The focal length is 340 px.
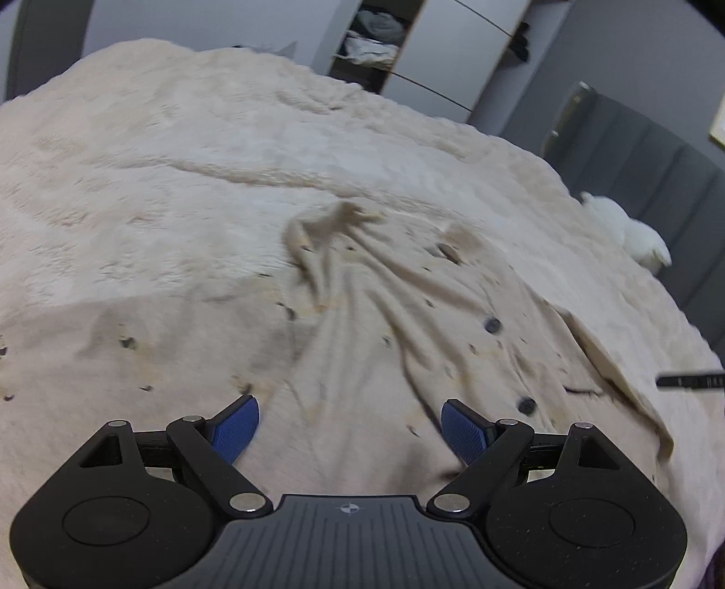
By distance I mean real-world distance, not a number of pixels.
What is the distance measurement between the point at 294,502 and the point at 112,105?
60.7 centimetres

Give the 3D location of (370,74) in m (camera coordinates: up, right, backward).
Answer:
(1.240, 0.059, -1.653)

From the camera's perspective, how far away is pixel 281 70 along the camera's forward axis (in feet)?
2.723

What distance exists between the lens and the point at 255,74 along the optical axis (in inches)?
27.07

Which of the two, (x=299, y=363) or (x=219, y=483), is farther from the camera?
(x=299, y=363)

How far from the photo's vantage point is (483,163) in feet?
3.727

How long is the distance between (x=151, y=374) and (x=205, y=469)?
117 mm

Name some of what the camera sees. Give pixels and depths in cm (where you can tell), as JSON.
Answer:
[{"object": "white pillow", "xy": [631, 235], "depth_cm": 94.1}, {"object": "open wardrobe", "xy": [374, 42], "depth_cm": 153.2}, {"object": "beige buttoned garment", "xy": [371, 326], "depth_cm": 24.8}, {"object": "grey padded headboard", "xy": [658, 148]}, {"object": "fluffy cream bedcover", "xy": [177, 170], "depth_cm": 30.1}]

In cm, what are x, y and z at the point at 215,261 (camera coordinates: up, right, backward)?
(2.6, -10.7, -23.8)

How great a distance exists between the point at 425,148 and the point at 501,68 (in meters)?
1.543

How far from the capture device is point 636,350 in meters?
0.513

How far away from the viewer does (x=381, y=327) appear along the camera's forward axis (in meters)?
0.246

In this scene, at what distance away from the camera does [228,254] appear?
24.7cm

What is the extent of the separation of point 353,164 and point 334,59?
151.9 centimetres

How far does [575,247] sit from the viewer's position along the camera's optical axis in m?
0.811

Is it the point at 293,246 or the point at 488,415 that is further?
the point at 293,246

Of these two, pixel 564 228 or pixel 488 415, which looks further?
pixel 564 228

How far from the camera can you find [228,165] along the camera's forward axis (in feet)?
1.096
